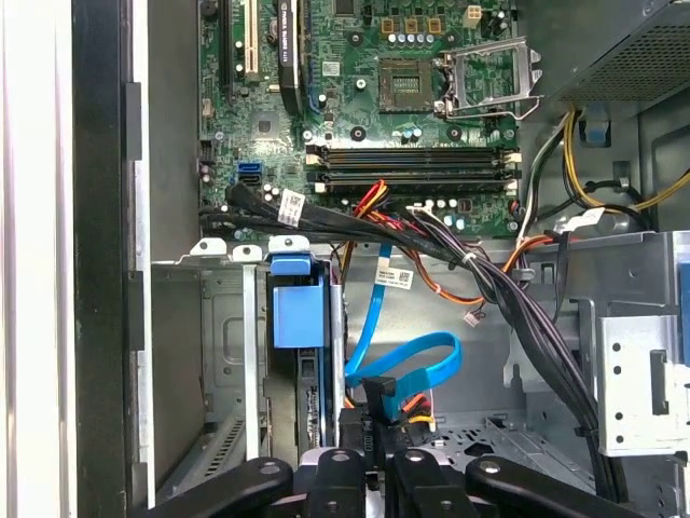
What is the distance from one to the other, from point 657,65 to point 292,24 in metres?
0.224

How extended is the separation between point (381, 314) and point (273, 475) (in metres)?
0.245

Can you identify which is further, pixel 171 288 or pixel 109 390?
pixel 171 288

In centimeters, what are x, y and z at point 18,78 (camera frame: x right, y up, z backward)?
(-25.7, 14.7, -33.6)

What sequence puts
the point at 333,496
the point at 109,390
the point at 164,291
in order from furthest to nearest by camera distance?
the point at 164,291
the point at 109,390
the point at 333,496

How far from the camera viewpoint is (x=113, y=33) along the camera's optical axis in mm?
167

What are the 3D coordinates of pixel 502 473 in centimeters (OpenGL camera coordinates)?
(4.0, -5.2, -10.6)

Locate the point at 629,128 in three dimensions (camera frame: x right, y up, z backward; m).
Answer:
(0.238, 0.112, -0.351)

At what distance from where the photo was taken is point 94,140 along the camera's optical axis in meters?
0.166

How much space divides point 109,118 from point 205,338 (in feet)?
0.672

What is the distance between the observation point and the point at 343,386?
7.69 inches

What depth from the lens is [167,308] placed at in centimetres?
25.7

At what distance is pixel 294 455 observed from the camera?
7.40 inches

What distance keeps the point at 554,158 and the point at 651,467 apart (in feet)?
0.760

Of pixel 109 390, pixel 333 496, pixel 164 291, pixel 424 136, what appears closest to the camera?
pixel 333 496

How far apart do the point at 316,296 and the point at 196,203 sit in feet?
0.556

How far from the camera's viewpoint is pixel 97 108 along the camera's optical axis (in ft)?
0.545

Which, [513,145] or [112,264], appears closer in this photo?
[112,264]

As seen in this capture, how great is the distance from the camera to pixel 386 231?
0.852 feet

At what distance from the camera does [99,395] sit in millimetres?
164

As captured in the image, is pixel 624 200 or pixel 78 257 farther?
pixel 624 200

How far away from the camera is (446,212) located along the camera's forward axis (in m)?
0.328

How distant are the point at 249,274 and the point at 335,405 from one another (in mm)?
71
